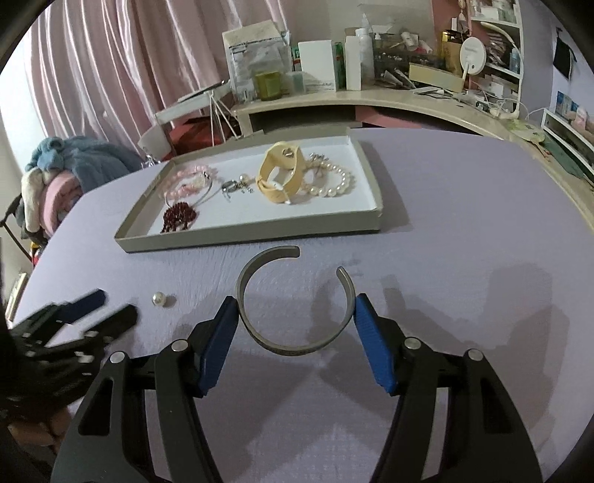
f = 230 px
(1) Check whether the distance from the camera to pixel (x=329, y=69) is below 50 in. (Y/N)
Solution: Y
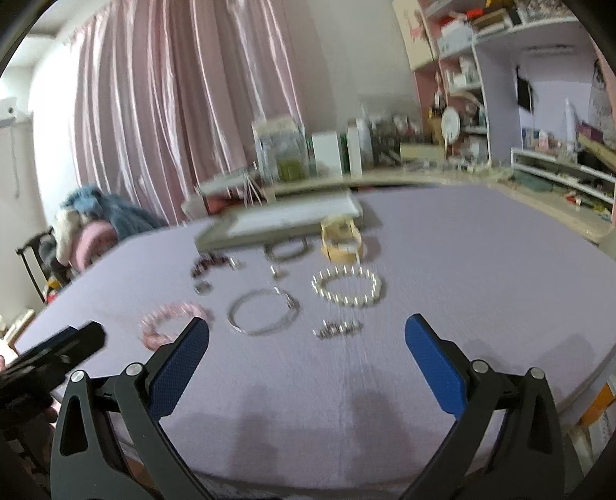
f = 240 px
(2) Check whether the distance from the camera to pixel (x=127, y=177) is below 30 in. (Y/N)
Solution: N
